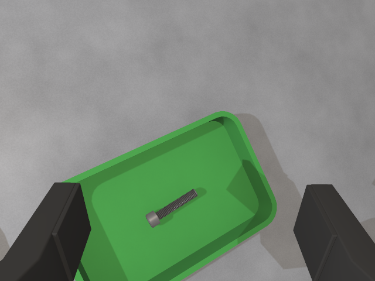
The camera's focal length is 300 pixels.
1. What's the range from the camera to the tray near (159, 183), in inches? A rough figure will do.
8 inches
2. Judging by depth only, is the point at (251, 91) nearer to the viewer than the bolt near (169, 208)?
no
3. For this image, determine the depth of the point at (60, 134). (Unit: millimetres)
185 millimetres
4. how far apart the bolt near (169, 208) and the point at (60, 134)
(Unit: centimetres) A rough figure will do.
8 centimetres
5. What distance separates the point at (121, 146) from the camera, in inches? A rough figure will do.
8 inches
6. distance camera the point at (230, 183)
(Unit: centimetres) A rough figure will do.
21 centimetres
